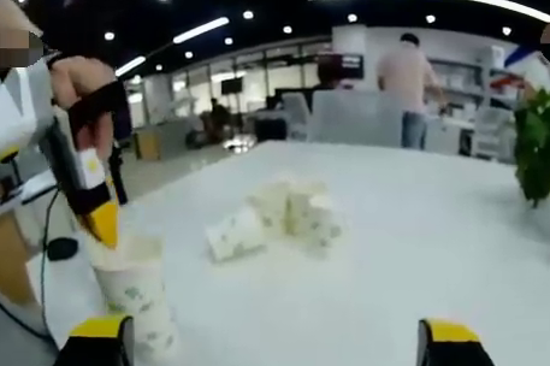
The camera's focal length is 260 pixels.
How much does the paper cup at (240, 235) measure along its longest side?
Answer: 8.5 cm.
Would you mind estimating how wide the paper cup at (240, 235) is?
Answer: 6.0 cm.
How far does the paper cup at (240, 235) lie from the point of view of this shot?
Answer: 37.2 cm.
